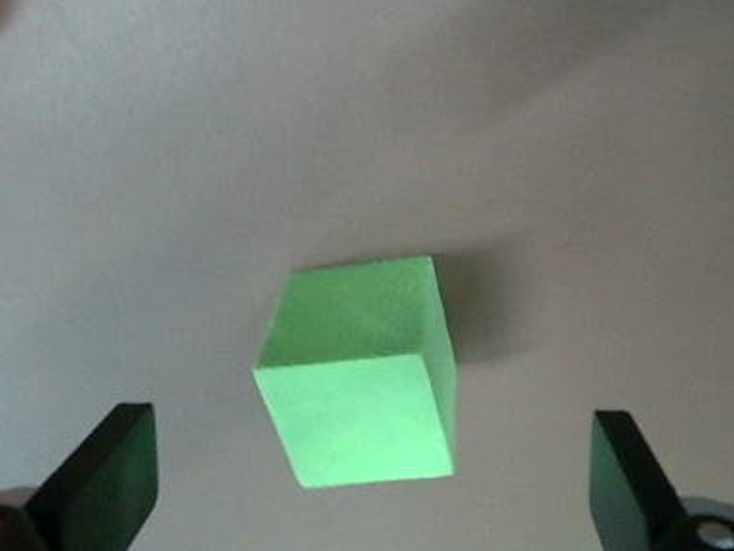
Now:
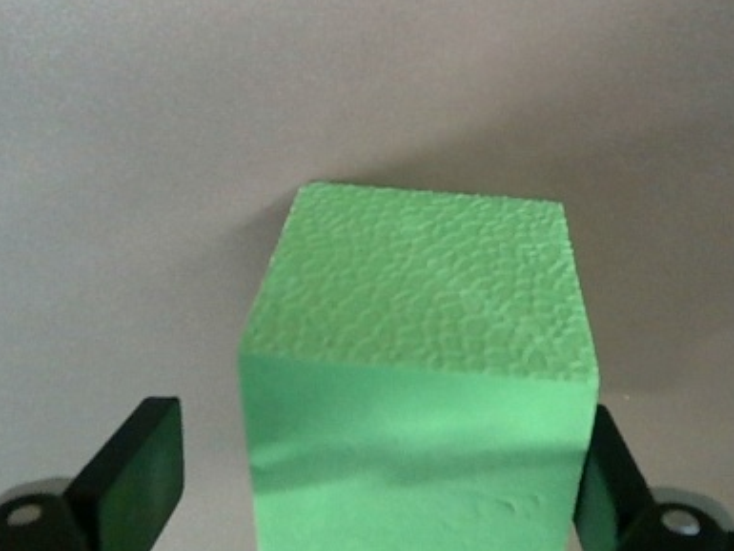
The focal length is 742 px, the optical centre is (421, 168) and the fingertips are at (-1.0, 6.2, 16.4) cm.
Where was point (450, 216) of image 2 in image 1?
[366, 277]
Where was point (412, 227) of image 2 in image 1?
[344, 288]
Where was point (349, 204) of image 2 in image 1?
[312, 281]
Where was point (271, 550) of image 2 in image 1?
[302, 471]
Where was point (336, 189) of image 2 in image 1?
[305, 274]
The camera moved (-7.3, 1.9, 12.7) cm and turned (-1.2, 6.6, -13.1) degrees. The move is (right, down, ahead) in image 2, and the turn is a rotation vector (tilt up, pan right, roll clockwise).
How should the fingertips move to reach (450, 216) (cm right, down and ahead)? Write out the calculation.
Match in image 1: (366, 277)
Lens distortion: small
With the camera's turn undone = (366, 277) rotated by (1.2, -6.6, 13.1) degrees = (258, 238)
Shift in x = 258 − 450 = -192 px
Pixels from centre = 258 − 421 = -163 px
Depth = (focal length × move right − pixels from centre × move ahead) / shift = (742 × (-7.3) − (-163) × 12.7) / (-192) = (-5416.6 − (-2070.1)) / (-192) = -3346.5 / (-192) = 17.4 cm
Right of the camera = (x − centre x) × depth / focal length = (450 − 421) × 17.4 / 742 = 0.7 cm
Down from the camera = (y − centre y) × depth / focal length = (216 − 168) × 17.4 / 742 = 1.1 cm
Offset = (right, down, depth) − fingertips = (0.7, 1.1, 17.4) − (-1.0, 6.2, 16.4) = (1.7, -5.1, 1.0) cm
Would the fingertips close on that exact spot? no
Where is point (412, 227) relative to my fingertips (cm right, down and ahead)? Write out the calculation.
Match in image 1: (344, 288)
Lens distortion: small
With the camera's turn undone = (344, 288) rotated by (1.2, -6.6, 13.1) degrees = (233, 244)
Shift in x = 233 − 412 = -179 px
Pixels from centre = 233 − 421 = -188 px
Depth = (focal length × move right − pixels from centre × move ahead) / shift = (742 × (-7.3) − (-188) × 12.7) / (-179) = (-5416.6 − (-2387.6)) / (-179) = -3029 / (-179) = 16.9 cm
Right of the camera = (x − centre x) × depth / focal length = (412 − 421) × 16.9 / 742 = -0.2 cm
Down from the camera = (y − centre y) × depth / focal length = (227 − 168) × 16.9 / 742 = 1.3 cm
Offset = (right, down, depth) − fingertips = (-0.2, 1.3, 16.9) − (-1.0, 6.2, 16.4) = (0.8, -4.9, 0.5) cm
Would the fingertips close on that exact spot? no
